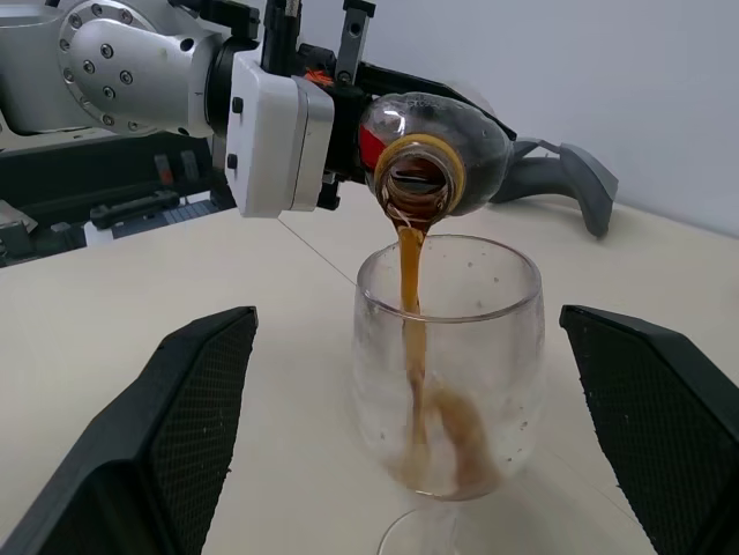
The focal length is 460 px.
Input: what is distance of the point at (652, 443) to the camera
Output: ~71 mm
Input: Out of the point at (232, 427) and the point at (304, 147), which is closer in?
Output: the point at (232, 427)
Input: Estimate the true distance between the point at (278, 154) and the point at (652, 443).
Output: ~143 mm
